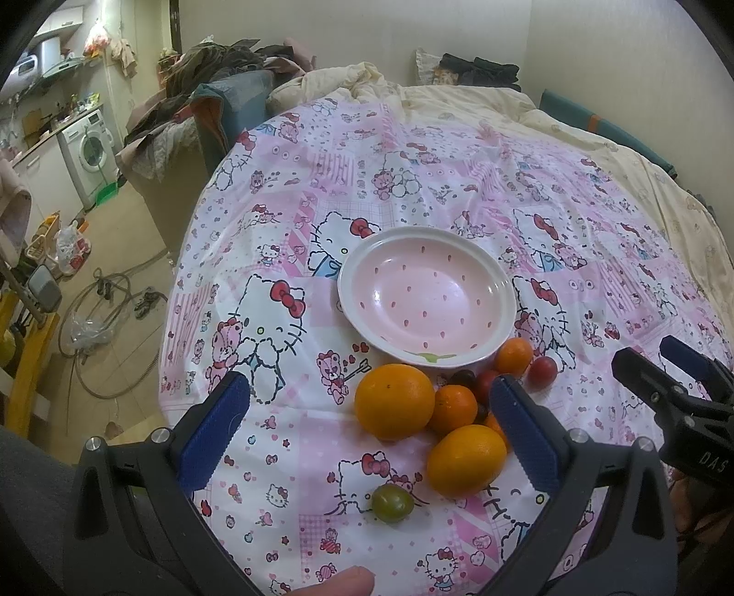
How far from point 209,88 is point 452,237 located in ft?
1.515

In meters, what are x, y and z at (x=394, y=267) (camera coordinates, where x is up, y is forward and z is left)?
(0.033, 0.347, -0.032)

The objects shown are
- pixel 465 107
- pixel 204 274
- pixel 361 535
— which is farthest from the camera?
pixel 465 107

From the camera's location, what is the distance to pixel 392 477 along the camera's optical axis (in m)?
0.187

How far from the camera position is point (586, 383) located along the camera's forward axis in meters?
0.235

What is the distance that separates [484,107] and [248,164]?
1142 millimetres

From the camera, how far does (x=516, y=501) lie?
0.512 feet

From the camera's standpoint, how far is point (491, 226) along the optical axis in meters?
0.406

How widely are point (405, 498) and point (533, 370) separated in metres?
0.177

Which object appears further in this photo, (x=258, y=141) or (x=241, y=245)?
(x=258, y=141)

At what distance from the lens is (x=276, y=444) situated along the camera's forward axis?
19.1 cm

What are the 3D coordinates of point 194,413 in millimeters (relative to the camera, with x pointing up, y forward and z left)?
(-39, 73, 56)

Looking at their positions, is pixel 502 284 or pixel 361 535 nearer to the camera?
pixel 361 535

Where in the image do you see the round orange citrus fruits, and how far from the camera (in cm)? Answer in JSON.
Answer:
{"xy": [395, 401], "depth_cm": 19.5}

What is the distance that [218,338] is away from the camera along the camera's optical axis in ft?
0.814

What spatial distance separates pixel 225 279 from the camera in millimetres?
299

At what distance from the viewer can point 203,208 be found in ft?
1.212

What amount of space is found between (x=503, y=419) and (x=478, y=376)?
0.163 m
